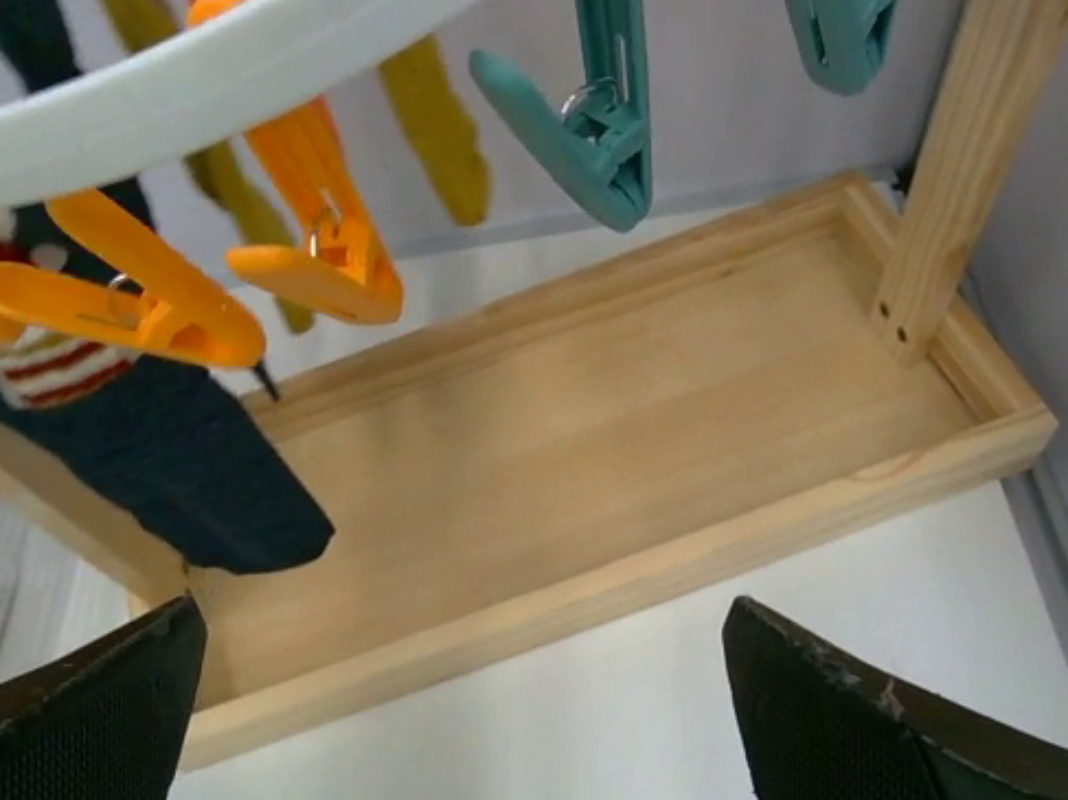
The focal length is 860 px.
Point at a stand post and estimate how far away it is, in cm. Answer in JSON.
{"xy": [979, 139], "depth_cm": 42.6}
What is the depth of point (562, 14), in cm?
57.0
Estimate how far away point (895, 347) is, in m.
0.575
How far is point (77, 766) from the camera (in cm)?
10.2
